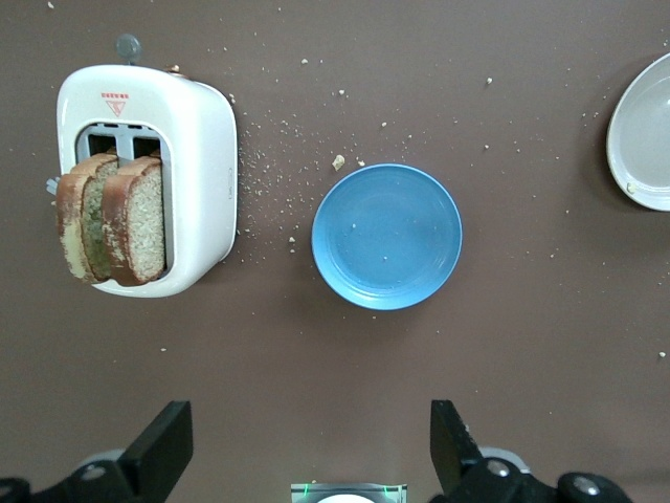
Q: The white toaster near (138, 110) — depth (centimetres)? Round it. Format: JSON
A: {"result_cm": 36}
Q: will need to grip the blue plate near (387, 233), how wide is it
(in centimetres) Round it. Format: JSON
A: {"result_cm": 20}
